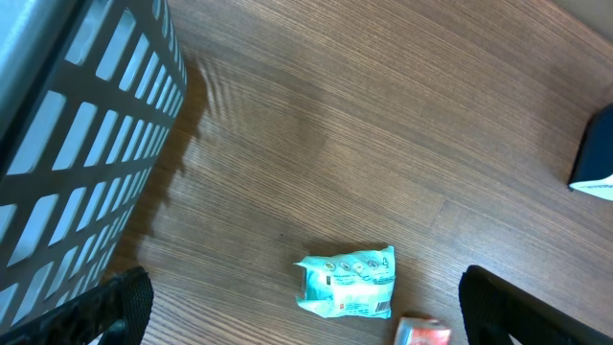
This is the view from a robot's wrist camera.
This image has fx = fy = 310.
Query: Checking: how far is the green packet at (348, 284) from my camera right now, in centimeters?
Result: 31.5
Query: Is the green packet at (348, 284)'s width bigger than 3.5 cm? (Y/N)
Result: Y
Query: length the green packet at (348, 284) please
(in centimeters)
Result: 9.8
